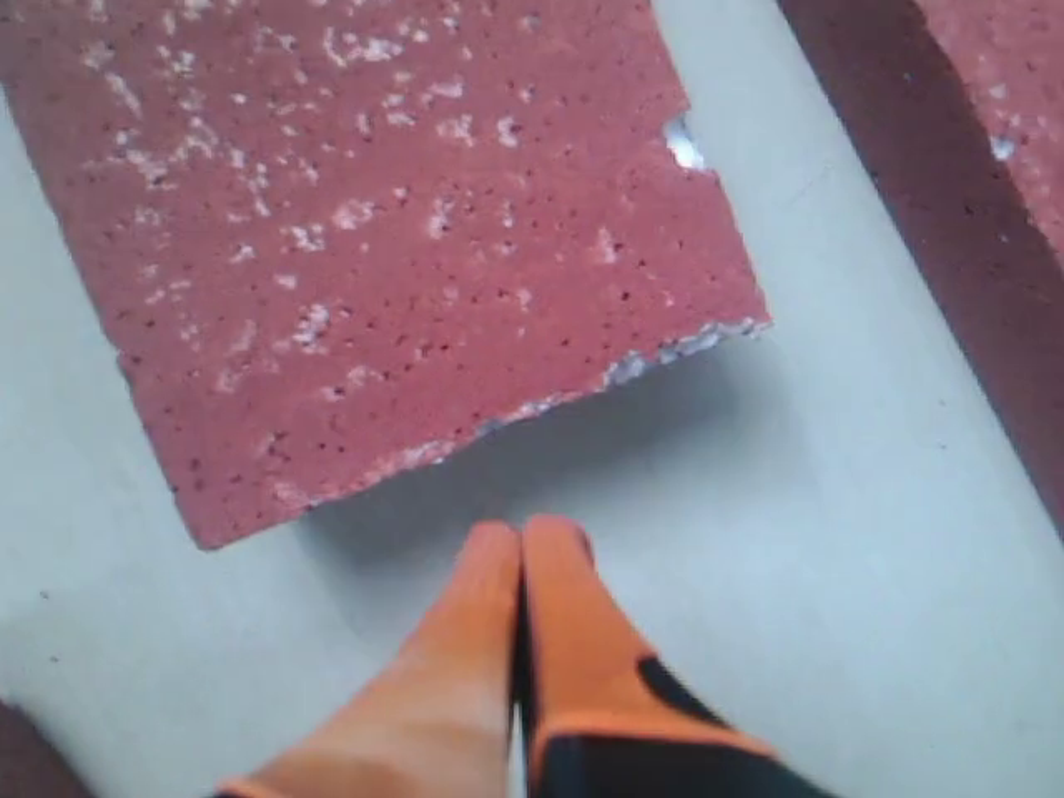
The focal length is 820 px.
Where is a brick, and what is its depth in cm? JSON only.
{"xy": [384, 233], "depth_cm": 15.4}
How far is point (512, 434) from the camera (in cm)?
20.2
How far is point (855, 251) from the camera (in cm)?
20.0
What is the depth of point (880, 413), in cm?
20.1
